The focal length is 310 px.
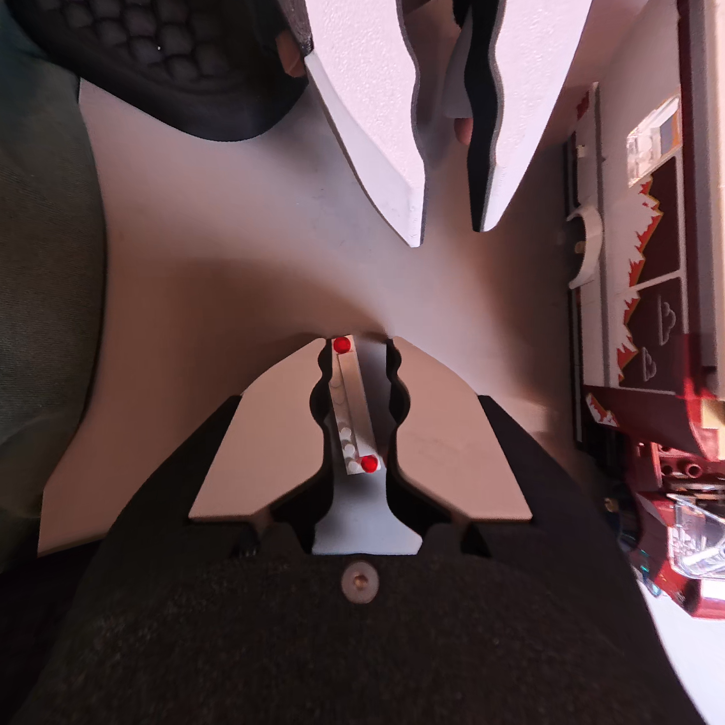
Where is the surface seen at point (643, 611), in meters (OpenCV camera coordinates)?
(0.044, 0.039, 0.050)

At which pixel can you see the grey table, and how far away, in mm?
(229, 230), 161 mm

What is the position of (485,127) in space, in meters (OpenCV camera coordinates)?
(0.035, -0.067, 0.089)

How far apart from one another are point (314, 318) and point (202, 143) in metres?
0.111

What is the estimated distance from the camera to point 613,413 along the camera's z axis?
112 mm

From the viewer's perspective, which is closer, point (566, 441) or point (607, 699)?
point (607, 699)

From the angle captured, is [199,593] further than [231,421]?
No

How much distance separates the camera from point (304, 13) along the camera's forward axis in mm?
71

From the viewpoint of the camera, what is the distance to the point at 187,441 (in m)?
0.079

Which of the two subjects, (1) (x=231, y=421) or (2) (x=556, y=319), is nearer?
(1) (x=231, y=421)

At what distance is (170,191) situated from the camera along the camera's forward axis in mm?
165

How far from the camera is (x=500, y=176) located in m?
0.092

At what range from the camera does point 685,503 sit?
93 mm

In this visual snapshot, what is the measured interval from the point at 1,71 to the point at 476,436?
10.71 inches

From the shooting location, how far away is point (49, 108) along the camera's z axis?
16.3cm

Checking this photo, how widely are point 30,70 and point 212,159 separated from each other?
0.110 meters

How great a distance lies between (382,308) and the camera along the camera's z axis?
0.150 metres
